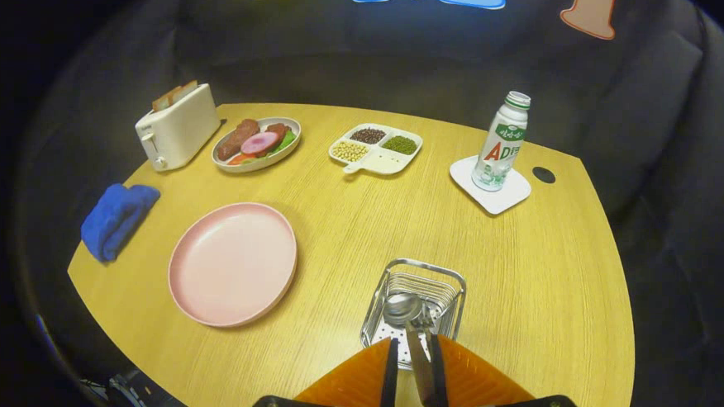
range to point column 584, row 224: 39.0cm
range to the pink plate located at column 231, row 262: 36.2cm
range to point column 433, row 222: 41.5cm
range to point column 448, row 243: 38.0cm
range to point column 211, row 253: 37.3cm
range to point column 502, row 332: 25.7cm
